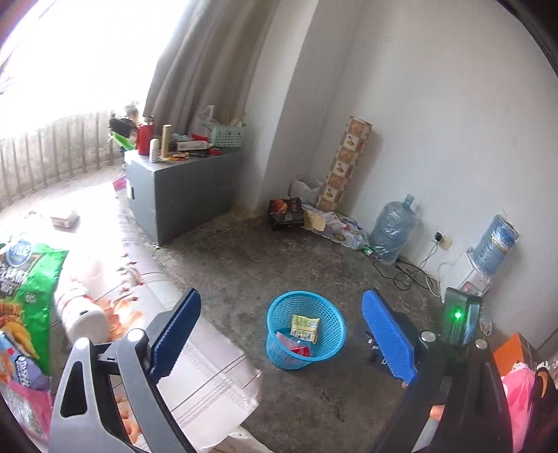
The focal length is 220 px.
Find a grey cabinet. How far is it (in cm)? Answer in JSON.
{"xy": [181, 187], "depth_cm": 89.5}
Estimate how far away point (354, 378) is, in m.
0.675
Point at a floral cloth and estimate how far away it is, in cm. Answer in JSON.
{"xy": [195, 362], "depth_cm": 21.1}
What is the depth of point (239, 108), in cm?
115.1
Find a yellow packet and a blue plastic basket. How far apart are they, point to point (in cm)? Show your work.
Yellow packet: at (305, 327), depth ≈ 72.4 cm
Blue plastic basket: at (331, 313), depth ≈ 68.5 cm
Difference across the image ≈ 10.7 cm
Depth difference = 72.4 - 68.5 = 3.9 cm
Distance = √(difference across the image² + depth difference²) = √(10.7² + 3.9²) = 11.4 cm
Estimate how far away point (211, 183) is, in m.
1.070
